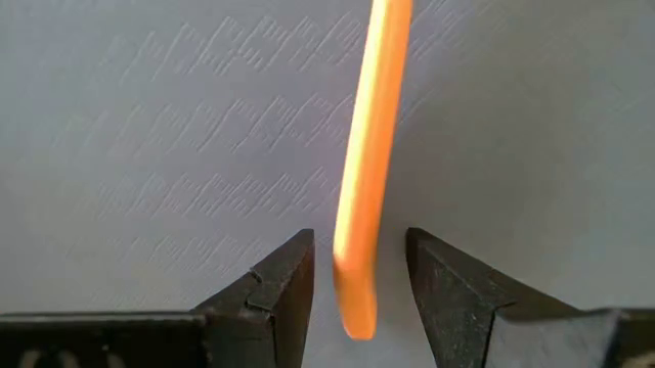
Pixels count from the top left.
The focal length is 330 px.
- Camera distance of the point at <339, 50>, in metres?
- 0.095 m
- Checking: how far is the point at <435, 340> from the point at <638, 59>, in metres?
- 0.092 m
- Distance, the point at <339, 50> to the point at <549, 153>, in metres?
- 0.069 m
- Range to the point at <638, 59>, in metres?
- 0.088 m
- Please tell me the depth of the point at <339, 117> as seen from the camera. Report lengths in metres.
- 0.101 m
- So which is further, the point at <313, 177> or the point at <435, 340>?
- the point at <313, 177>
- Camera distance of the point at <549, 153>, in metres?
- 0.098 m
